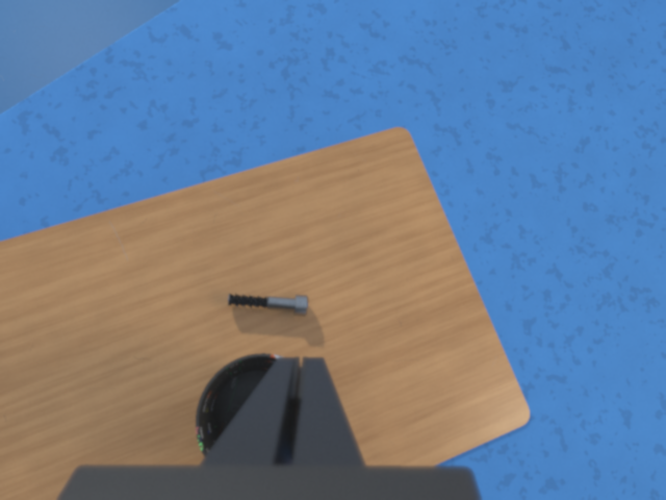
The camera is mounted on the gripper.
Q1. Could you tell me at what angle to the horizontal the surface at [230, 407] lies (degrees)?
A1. 0

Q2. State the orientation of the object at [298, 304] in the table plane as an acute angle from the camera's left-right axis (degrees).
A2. 3

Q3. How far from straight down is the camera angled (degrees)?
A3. 17

